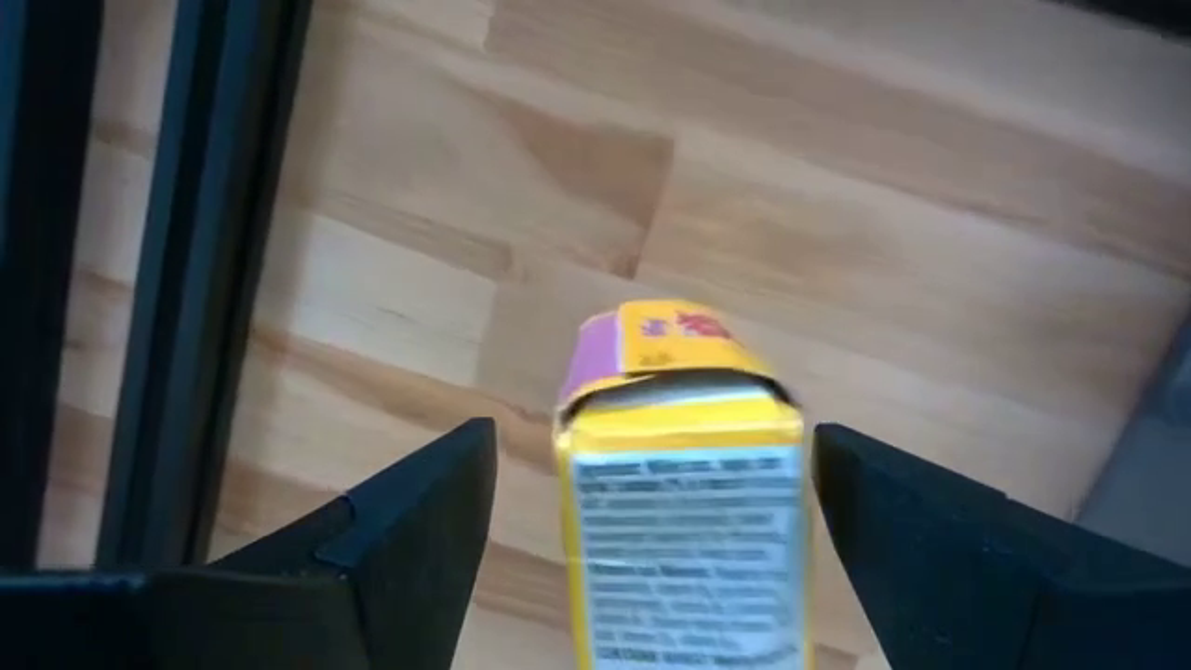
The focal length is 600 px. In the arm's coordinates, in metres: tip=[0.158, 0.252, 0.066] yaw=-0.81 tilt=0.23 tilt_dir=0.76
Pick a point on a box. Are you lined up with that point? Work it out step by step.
Box: pixel (683, 503)
Going straight down, the gripper lands at: (656, 446)
Offset right in the picture ≈ 0.002 m
Offset up in the picture ≈ -0.002 m
Picture right, in the arm's axes = (cos(yaw), sin(yaw)) = (cos(-0.81), sin(-0.81)) = (0.689, -0.724)
Picture up, in the arm's axes = (-sin(yaw), cos(yaw)) = (0.724, 0.689)
Move = offset right × picture right + offset up × picture up = 0.002 × (0.689, -0.724) + (-0.002) × (0.724, 0.689) = (0.000, -0.003) m
New position = tip + move = (0.158, 0.252) + (0.000, -0.003) = (0.158, 0.249) m
Distance to move = √(0.000² + (-0.003)²) = 0.003 m
Lined up (within 0.02 m)? 0.003 < 0.02, so yes
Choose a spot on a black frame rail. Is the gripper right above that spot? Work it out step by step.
Black frame rail: pixel (166, 281)
Going straight down, the gripper lands at: (656, 446)
Offset right in the picture ≈ -0.116 m
Offset up in the picture ≈ 0.029 m
Picture right, in the arm's axes = (cos(yaw), sin(yaw)) = (cos(-0.81), sin(-0.81)) = (0.689, -0.724)
Picture up, in the arm's axes = (-sin(yaw), cos(yaw)) = (0.724, 0.689)
Move = offset right × picture right + offset up × picture up = -0.116 × (0.689, -0.724) + 0.029 × (0.724, 0.689) = (-0.059, 0.104) m
New position = tip + move = (0.158, 0.252) + (-0.059, 0.104) = (0.099, 0.356) m
Distance to move = √((-0.059)² + 0.104²) = 0.120 m
Lined up (within 0.02 m)? 0.120 ≥ 0.02, so no
